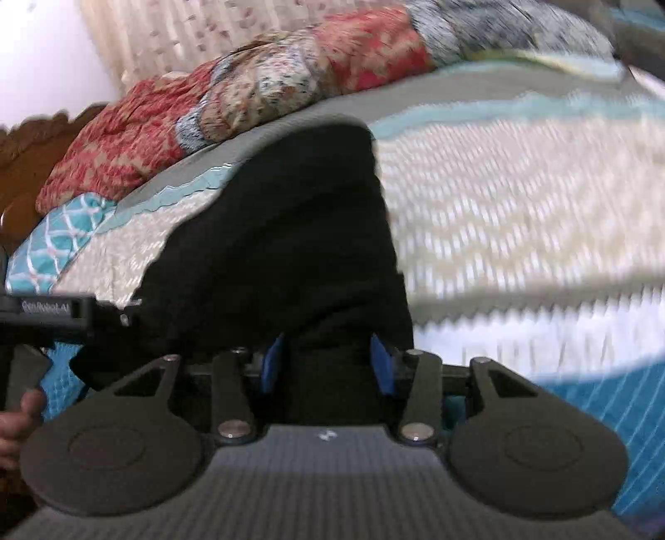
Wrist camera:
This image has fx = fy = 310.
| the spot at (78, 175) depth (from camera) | 74cm |
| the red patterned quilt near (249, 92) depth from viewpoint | 60cm |
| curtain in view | YES |
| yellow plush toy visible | NO |
